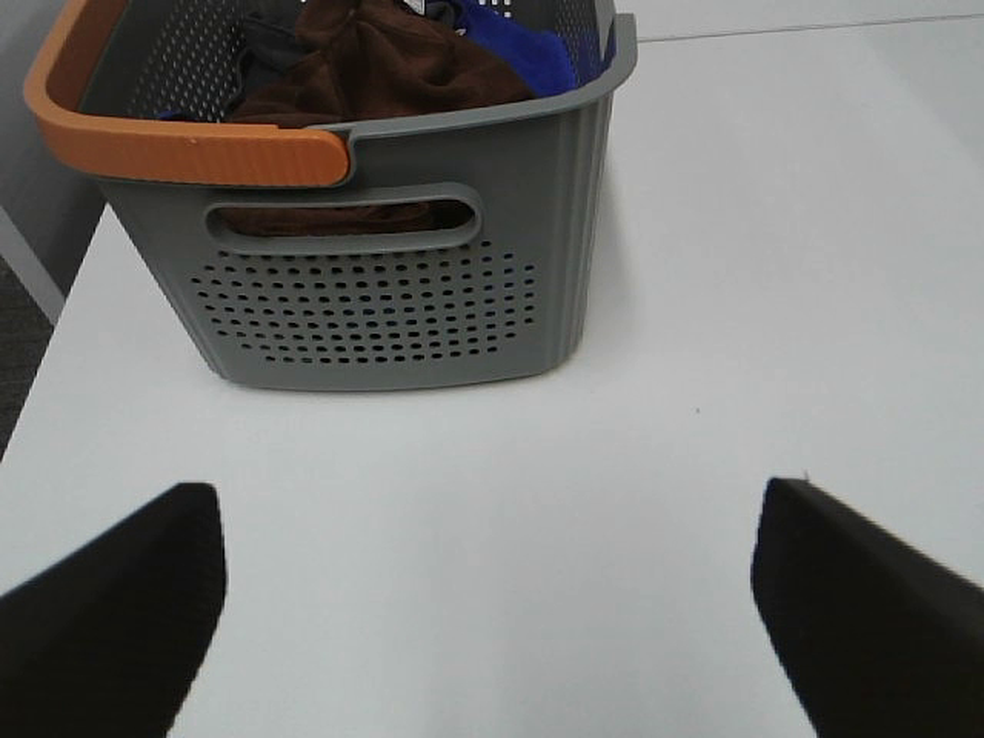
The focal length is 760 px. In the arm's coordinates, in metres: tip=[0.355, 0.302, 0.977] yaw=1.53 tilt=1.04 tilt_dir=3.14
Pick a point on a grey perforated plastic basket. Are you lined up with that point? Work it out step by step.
Grey perforated plastic basket: pixel (385, 309)
Where the gripper would land if it went straight down: below the image
Gap right in the image ~ -0.059 m
Gap up in the image ~ 0.199 m
Image right, in the arm's axes = (cos(yaw), sin(yaw)) = (cos(1.53), sin(1.53)) = (0.041, 0.999)
Image up, in the arm's axes = (-sin(yaw), cos(yaw)) = (-0.999, 0.041)
Move = gap right * image right + gap up * image up = -0.059 * (0.041, 0.999) + 0.199 * (-0.999, 0.041) = (-0.201, -0.051) m
Goal = tip + move = (0.355, 0.302) + (-0.201, -0.051) = (0.154, 0.251) m
Length of the move = sqrt((-0.201)**2 + (-0.051)**2) = 0.207 m
Lined up (within 0.02 m)? 0.207 >= 0.02, so no
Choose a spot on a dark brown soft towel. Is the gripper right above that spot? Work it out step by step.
Dark brown soft towel: pixel (385, 69)
Where the gripper would land if it went straight down: below the image
Gap right in the image ~ -0.064 m
Gap up in the image ~ 0.333 m
Image right, in the arm's axes = (cos(yaw), sin(yaw)) = (cos(1.53), sin(1.53)) = (0.041, 0.999)
Image up, in the arm's axes = (-sin(yaw), cos(yaw)) = (-0.999, 0.041)
Move = gap right * image right + gap up * image up = -0.064 * (0.041, 0.999) + 0.333 * (-0.999, 0.041) = (-0.335, -0.050) m
Goal = tip + move = (0.355, 0.302) + (-0.335, -0.050) = (0.020, 0.252) m
Length of the move = sqrt((-0.335)**2 + (-0.050)**2) = 0.339 m
Lined up (within 0.02 m)? 0.339 >= 0.02, so no
